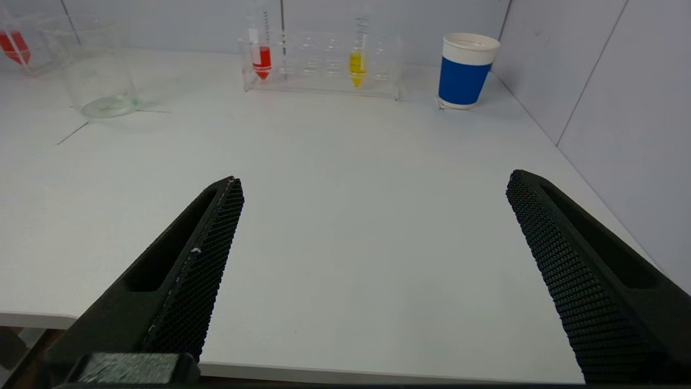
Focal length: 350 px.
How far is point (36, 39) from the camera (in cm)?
54.5
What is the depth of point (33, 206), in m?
0.307
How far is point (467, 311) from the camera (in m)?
0.244
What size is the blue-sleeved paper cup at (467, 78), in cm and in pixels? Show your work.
True size ≈ 10.9 cm
Edge pixels: (464, 108), (472, 34)
Apparent size = √((472 - 464)² + (108 - 34)²) = 74 px
